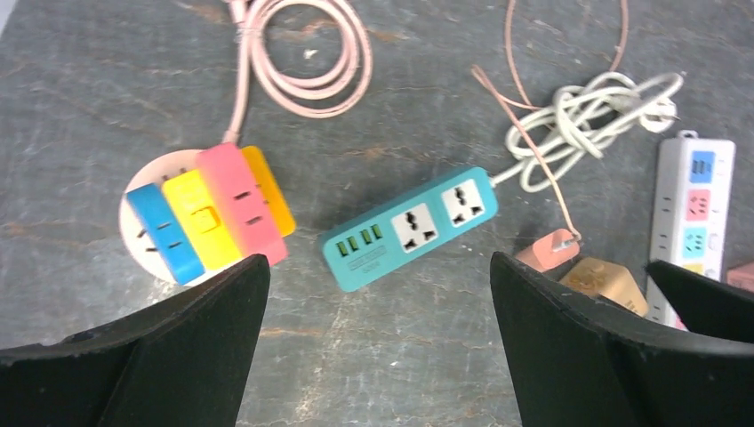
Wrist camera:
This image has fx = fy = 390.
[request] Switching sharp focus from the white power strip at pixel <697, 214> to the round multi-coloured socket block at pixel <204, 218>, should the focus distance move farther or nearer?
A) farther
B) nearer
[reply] B
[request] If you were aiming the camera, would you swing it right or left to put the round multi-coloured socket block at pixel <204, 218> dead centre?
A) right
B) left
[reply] B
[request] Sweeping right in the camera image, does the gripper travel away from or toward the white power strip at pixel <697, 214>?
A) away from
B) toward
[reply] B
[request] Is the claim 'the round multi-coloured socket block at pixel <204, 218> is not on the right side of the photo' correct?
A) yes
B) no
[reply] A
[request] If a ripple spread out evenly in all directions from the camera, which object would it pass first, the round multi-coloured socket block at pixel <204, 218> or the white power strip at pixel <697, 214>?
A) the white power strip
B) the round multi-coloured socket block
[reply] B
